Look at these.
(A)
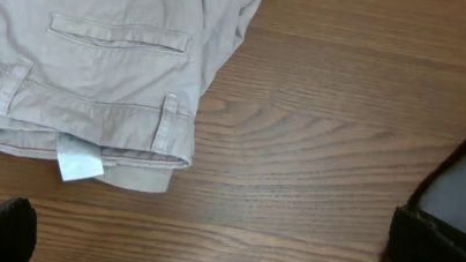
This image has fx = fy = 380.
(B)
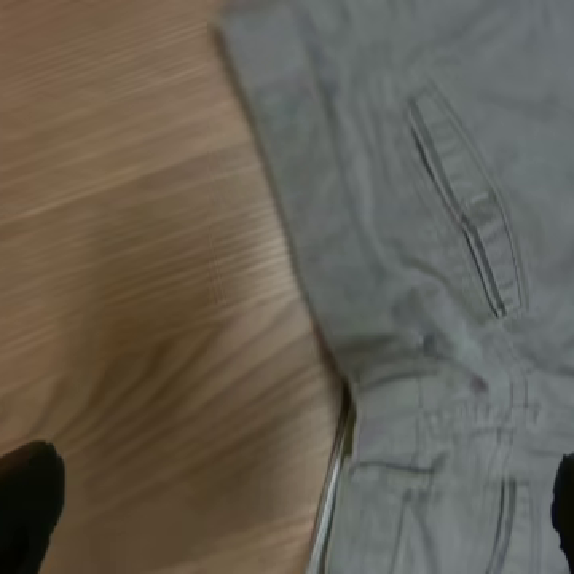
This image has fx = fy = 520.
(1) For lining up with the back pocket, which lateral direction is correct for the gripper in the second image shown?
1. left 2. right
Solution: 2.
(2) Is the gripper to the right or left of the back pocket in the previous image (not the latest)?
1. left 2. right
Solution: 2.
